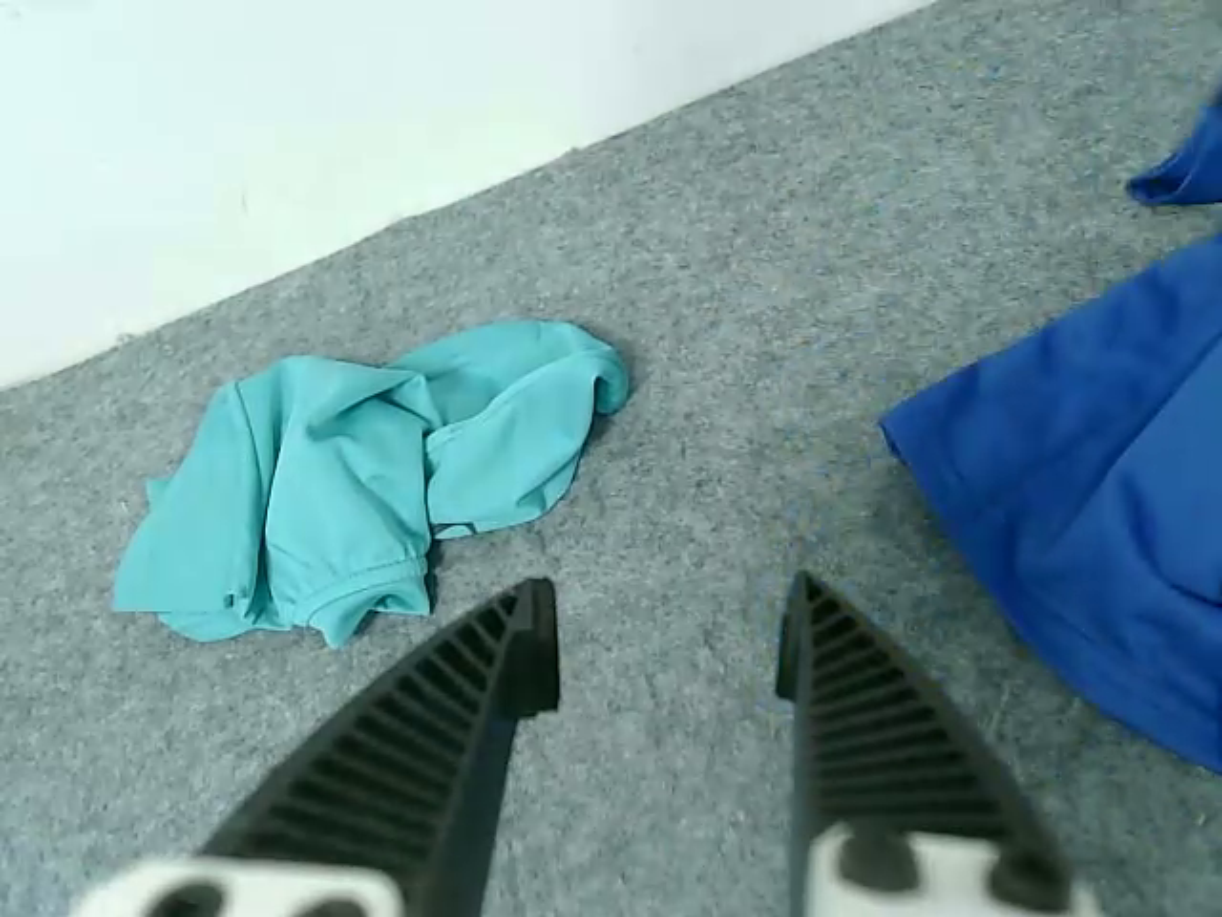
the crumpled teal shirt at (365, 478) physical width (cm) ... 11.3
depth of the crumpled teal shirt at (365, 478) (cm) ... 36.5
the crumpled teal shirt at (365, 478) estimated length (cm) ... 21.6
